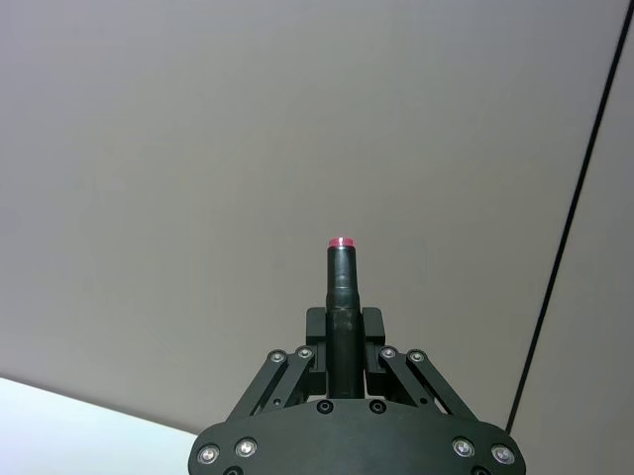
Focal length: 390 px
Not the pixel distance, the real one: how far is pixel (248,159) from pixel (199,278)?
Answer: 0.111m.
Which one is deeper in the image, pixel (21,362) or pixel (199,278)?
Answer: Pixel (21,362).
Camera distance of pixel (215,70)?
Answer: 0.288m.
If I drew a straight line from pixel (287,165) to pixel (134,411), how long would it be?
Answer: 0.295m.
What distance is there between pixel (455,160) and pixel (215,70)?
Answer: 0.186m.
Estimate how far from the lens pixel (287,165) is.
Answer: 0.293m.
